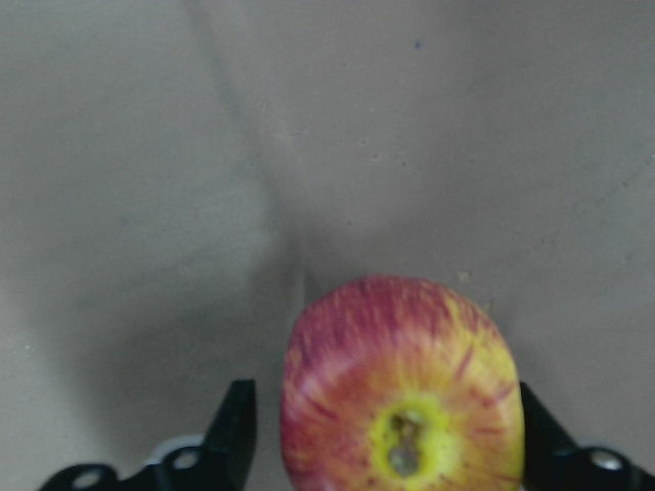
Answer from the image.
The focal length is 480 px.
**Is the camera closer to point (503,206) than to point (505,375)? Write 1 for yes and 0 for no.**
0

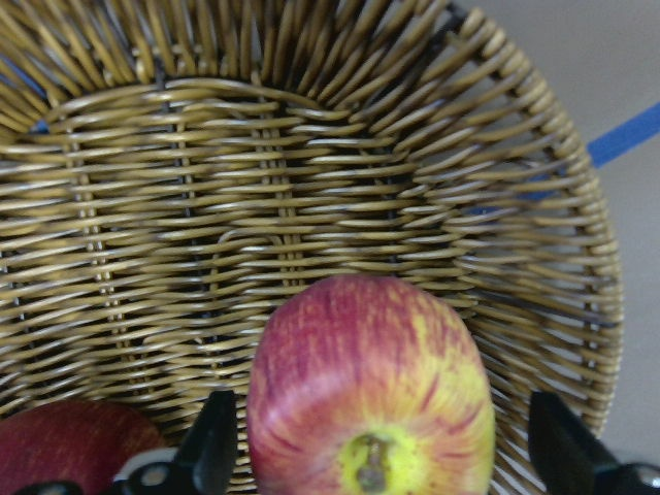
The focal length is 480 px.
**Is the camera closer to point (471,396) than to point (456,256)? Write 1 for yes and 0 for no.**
1

